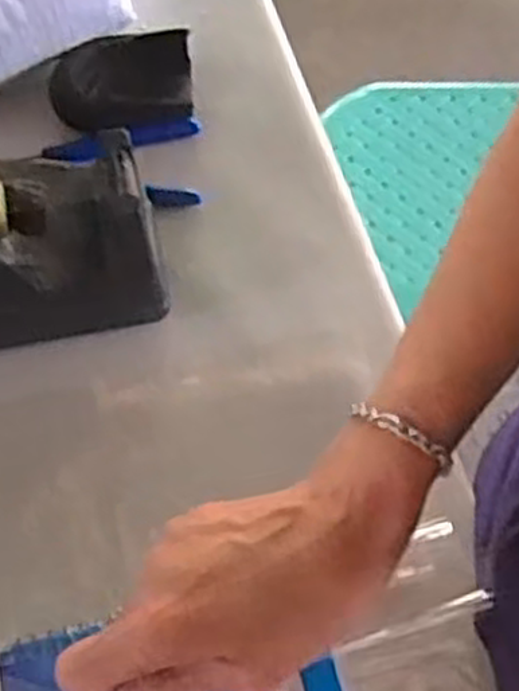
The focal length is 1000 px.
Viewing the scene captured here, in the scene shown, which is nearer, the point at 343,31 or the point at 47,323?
the point at 47,323

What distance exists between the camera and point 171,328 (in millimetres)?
536

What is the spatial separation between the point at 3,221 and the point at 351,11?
1.26 m

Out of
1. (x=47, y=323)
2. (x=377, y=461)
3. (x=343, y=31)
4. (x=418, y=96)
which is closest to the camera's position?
(x=377, y=461)

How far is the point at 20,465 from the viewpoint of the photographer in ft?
1.63

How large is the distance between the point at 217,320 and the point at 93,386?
0.07m

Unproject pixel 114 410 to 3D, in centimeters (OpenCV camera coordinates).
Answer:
(-7.3, 3.2, 51.2)

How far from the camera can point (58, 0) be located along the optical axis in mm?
548

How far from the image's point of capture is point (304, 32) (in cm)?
159.7

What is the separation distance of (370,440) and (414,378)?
0.03m

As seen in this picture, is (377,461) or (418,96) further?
(418,96)

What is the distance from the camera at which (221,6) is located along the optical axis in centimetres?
64.8

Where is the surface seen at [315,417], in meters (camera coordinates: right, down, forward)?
(0.028, 0.036, 0.509)

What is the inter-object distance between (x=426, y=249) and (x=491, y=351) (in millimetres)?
498

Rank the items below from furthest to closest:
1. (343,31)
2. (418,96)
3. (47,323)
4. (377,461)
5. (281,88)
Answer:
(343,31) → (418,96) → (281,88) → (47,323) → (377,461)

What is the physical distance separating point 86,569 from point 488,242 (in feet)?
0.81

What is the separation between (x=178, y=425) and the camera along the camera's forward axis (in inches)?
20.12

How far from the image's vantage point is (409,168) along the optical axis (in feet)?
2.95

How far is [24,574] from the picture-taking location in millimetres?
478

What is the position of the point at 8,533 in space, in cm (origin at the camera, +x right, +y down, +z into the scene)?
(-12.0, 8.9, 48.6)

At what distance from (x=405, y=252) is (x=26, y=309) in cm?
43.5

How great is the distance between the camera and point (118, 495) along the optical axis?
1.631ft
